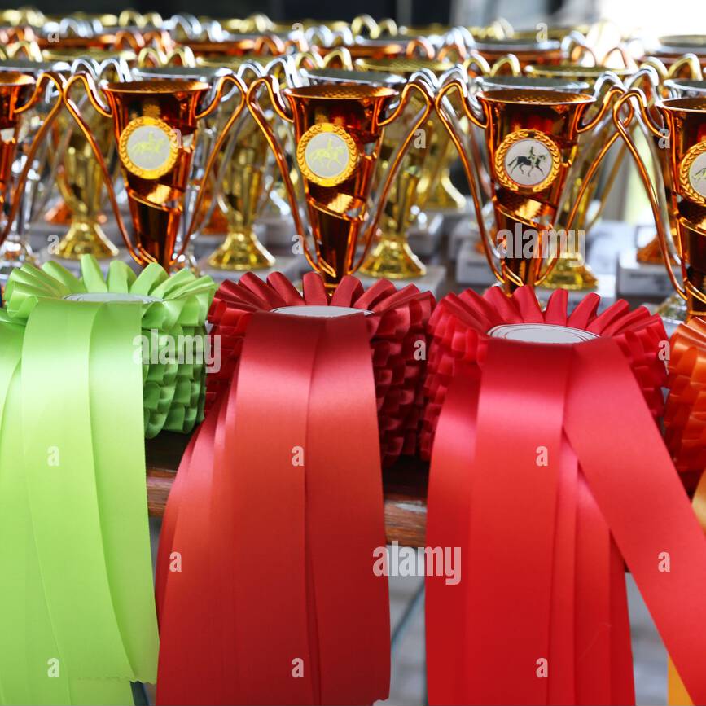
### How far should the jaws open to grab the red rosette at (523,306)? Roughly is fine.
10 centimeters

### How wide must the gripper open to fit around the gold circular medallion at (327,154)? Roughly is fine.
3 centimeters

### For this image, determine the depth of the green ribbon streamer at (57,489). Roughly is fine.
79 centimeters

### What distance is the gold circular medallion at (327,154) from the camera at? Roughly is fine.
92 centimeters

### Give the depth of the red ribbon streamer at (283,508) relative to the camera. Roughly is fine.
77 centimeters

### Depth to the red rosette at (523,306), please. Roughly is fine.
83 centimeters

